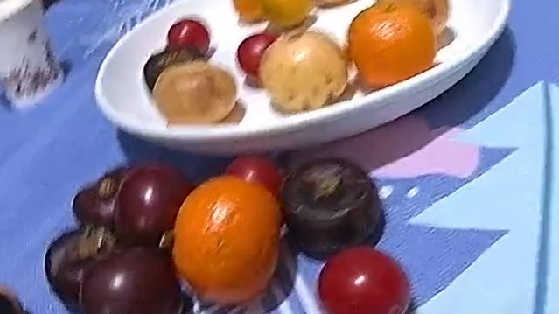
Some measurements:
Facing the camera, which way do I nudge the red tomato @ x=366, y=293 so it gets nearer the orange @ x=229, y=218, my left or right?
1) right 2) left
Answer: 1) right
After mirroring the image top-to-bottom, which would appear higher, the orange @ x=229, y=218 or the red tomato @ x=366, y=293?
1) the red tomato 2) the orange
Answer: 1) the red tomato
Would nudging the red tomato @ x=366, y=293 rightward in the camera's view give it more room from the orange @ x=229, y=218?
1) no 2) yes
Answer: 2) yes
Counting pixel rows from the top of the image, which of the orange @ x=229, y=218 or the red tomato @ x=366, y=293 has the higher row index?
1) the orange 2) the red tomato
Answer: 2) the red tomato
